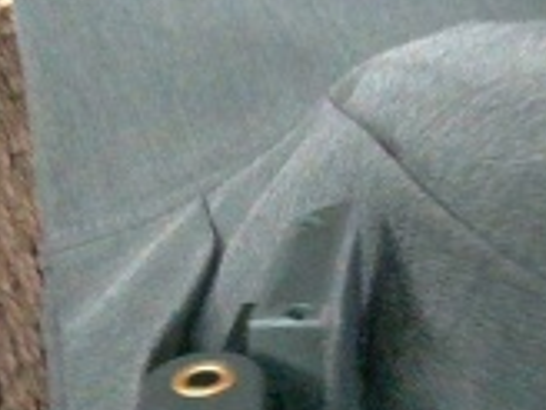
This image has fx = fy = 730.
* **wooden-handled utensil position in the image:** Can't see any wooden-handled utensil.
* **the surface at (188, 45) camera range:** 10in.
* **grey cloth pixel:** (524, 198)
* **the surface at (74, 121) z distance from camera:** 9in.
